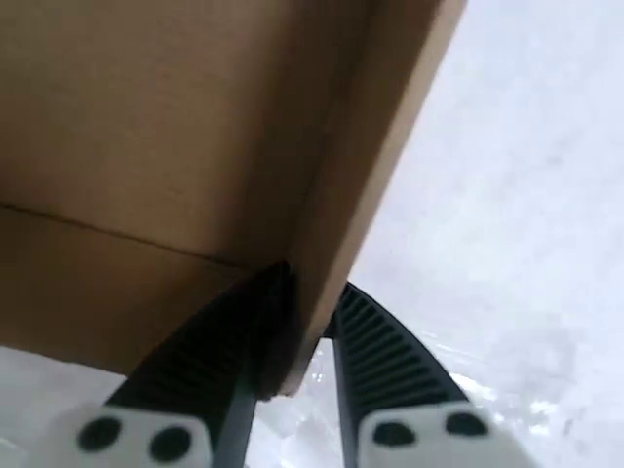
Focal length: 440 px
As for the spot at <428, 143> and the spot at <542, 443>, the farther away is the spot at <542, 443>.
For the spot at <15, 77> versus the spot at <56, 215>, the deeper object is the spot at <56, 215>.
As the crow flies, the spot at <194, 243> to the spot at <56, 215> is 1.9 inches.
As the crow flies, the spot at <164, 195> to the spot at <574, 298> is 5.9 inches.
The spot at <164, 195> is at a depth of 5.9 inches.
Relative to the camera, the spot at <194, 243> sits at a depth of 6.3 inches.
